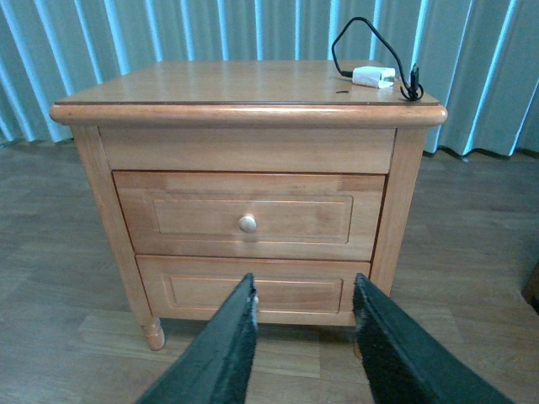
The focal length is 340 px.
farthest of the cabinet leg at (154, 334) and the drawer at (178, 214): the cabinet leg
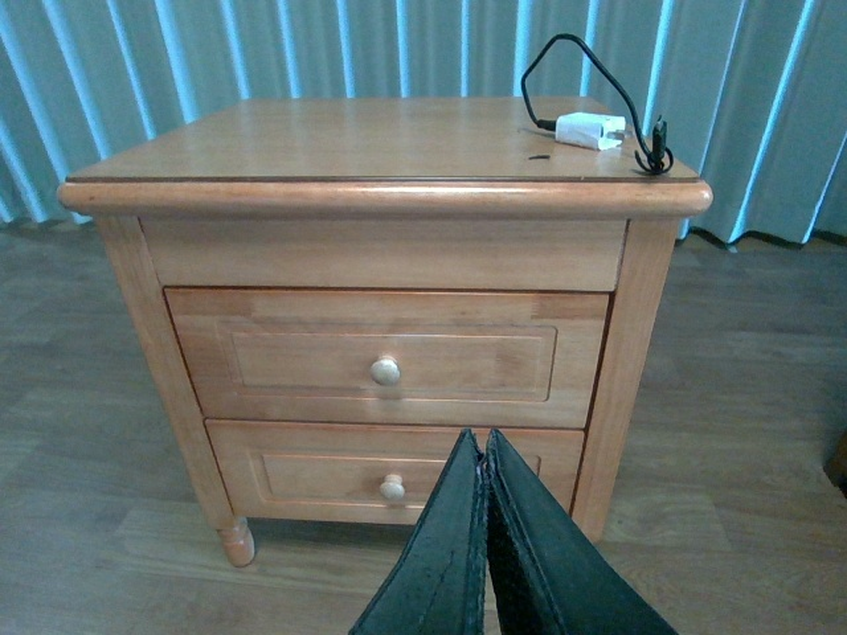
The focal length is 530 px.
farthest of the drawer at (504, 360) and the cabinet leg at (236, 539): the cabinet leg
